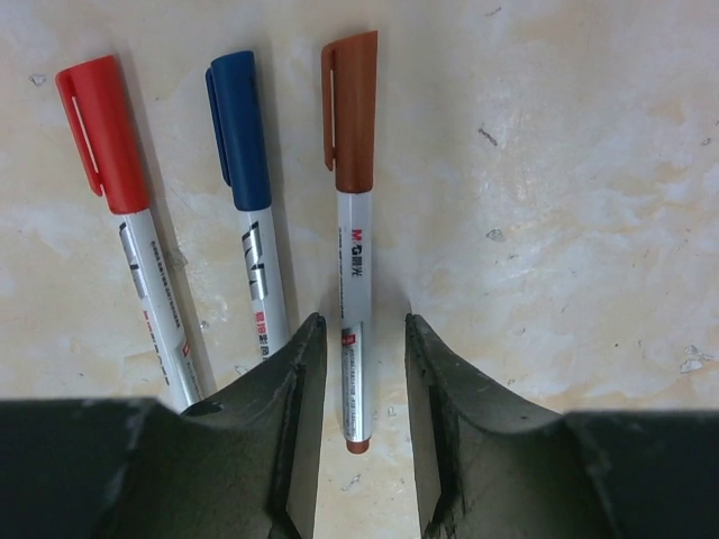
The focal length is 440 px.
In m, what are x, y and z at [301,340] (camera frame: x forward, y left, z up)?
(0.117, 0.017, -0.019)

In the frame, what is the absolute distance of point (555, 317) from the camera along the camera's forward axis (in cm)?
15.3

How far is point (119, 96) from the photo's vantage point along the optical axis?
4.63 inches

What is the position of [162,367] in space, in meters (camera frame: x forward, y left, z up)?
(0.148, 0.069, -0.033)

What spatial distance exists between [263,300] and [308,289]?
0.016m

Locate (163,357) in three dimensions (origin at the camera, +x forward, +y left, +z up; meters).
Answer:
(0.145, 0.067, -0.029)

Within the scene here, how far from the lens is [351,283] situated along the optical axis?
13.9 centimetres

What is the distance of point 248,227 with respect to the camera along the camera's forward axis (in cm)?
12.9

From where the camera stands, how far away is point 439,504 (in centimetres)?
7.1

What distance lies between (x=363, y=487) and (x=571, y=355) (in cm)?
10.1

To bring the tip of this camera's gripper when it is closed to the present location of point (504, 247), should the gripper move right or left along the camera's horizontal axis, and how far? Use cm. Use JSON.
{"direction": "right", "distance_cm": 4.5}

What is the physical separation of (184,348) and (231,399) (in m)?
0.078

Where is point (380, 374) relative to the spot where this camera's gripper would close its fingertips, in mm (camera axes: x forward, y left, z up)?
(13, -5, -19)

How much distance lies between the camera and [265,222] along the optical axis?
0.425 ft

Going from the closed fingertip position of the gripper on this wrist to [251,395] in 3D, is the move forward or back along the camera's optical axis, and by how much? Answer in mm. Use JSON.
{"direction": "back", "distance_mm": 68}

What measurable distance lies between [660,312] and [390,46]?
5.05 inches

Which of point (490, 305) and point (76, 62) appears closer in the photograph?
point (76, 62)

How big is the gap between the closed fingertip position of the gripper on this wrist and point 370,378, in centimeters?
2.2

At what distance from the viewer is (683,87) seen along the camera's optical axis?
4.91 inches

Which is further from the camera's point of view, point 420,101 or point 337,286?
point 337,286

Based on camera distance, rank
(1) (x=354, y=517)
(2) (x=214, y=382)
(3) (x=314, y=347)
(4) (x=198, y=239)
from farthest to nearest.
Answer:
(1) (x=354, y=517), (2) (x=214, y=382), (4) (x=198, y=239), (3) (x=314, y=347)

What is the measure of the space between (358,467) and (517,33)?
164 mm

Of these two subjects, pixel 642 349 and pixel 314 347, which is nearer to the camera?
pixel 314 347

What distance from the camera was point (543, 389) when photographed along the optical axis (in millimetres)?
166

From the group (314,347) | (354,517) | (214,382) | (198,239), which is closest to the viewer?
(314,347)

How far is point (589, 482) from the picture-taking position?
3.1 centimetres

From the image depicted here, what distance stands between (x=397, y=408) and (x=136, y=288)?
0.101m
